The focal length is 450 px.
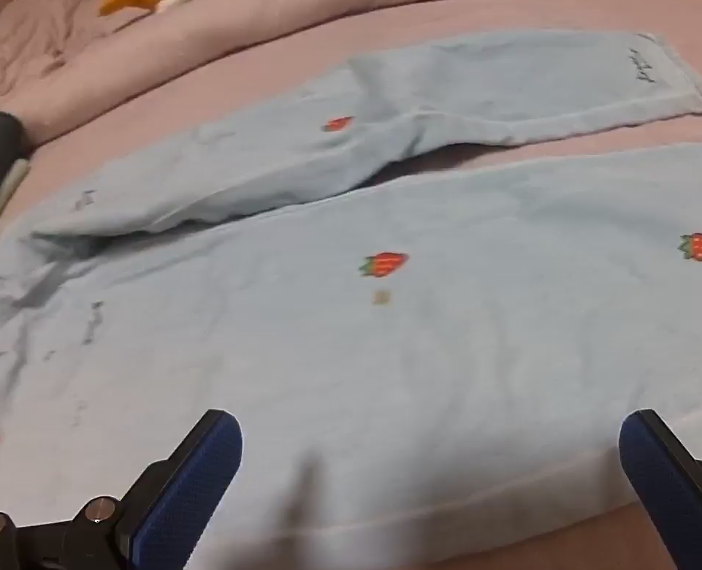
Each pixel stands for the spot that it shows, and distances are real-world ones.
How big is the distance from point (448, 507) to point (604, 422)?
0.198 ft

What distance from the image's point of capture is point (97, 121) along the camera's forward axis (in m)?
0.503

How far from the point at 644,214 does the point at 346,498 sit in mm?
178

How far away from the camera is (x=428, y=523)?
13.1 cm

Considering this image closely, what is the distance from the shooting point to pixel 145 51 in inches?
18.35

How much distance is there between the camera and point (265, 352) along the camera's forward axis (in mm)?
194

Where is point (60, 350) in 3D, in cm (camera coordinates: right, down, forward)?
(-18.5, 4.0, 23.9)

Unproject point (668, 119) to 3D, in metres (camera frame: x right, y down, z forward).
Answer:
(0.192, -0.105, 0.215)

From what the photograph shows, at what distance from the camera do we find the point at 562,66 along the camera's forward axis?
24.2 cm

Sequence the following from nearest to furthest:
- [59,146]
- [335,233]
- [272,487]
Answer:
[272,487] → [335,233] → [59,146]

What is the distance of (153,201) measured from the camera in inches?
9.88

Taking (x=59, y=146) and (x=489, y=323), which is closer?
(x=489, y=323)

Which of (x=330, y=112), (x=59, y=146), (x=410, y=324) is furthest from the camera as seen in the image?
(x=59, y=146)

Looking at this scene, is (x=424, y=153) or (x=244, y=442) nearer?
(x=244, y=442)

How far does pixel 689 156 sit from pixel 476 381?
178 mm

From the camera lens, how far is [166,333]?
22.0 centimetres

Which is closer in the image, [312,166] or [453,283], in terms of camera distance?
[453,283]

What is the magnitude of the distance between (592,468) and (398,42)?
379 mm

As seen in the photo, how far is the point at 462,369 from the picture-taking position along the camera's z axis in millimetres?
161

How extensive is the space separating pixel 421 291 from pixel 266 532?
0.379ft

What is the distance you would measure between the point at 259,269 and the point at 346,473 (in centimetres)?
11.7

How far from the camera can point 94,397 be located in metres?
0.208

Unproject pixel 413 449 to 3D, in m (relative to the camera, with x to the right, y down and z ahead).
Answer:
(0.020, 0.057, 0.148)
